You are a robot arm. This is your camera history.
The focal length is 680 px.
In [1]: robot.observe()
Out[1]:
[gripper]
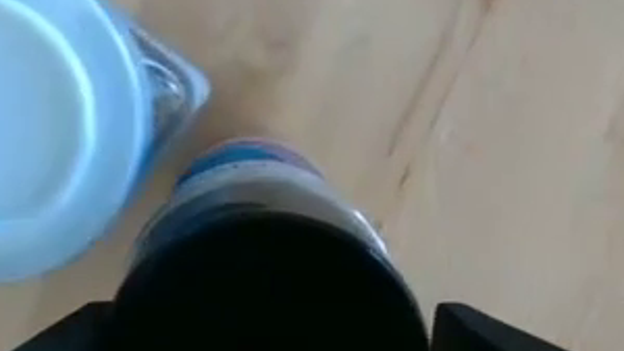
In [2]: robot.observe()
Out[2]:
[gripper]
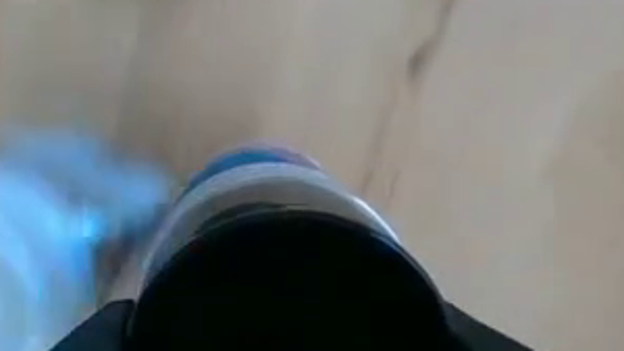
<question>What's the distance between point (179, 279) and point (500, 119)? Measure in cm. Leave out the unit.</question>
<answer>15.6</answer>
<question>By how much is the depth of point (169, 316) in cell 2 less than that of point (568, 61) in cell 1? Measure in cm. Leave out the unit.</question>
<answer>11.7</answer>
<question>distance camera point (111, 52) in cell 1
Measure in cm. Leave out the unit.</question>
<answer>8.9</answer>
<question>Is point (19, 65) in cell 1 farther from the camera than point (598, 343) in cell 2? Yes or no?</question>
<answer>No</answer>
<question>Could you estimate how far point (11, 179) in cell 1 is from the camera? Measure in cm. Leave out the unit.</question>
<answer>8.7</answer>
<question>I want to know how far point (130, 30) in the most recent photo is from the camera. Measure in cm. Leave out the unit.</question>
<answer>21.1</answer>
